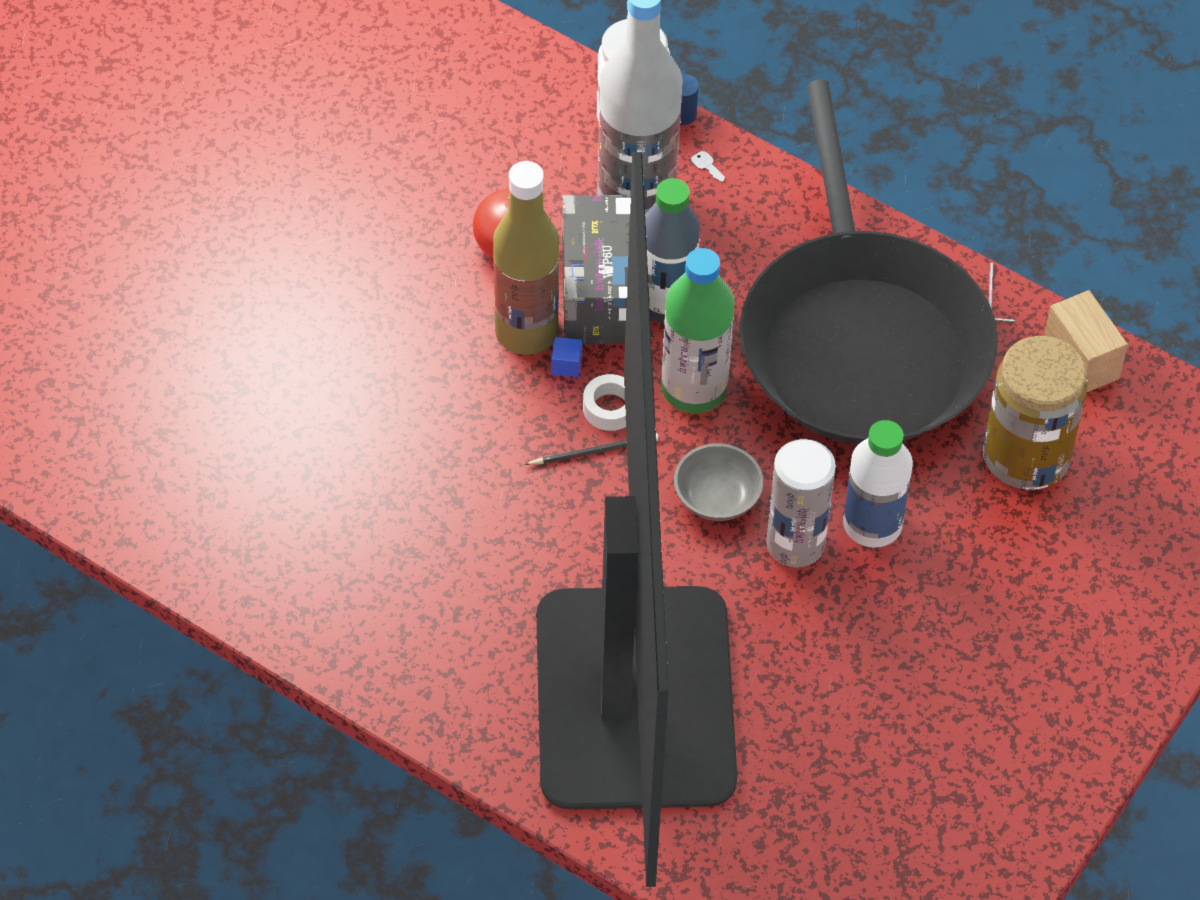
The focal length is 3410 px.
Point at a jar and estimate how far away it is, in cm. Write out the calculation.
Pixel: (1035, 412)
Edges: (991, 403), (1079, 421)
Apparent span = sqrt((1079 - 991)^2 + (421 - 403)^2) = 90 px
Actual span ≈ 8.0 cm
Distance from the camera = focal length * actual span / apparent span = 3410 * 8.0 / 90 = 303.1 cm
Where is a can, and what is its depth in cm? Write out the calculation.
Pixel: (800, 503)
Edges: (771, 500), (829, 506)
Apparent span = sqrt((829 - 771)^2 + (506 - 500)^2) = 58 px
Actual span ≈ 5.1 cm
Distance from the camera = focal length * actual span / apparent span = 3410 * 5.1 / 58 = 299.8 cm
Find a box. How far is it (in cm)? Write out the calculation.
Pixel: (595, 267)
Edges: (596, 195), (596, 343)
Apparent span = 343 - 195 = 148 px
Actual span ≈ 14.0 cm
Distance from the camera = focal length * actual span / apparent span = 3410 * 14.0 / 148 = 322.6 cm
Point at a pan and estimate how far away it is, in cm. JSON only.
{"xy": [865, 321], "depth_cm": 322.4}
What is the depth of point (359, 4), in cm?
344.3
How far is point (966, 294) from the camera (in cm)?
320.8
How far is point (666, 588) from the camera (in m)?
3.046
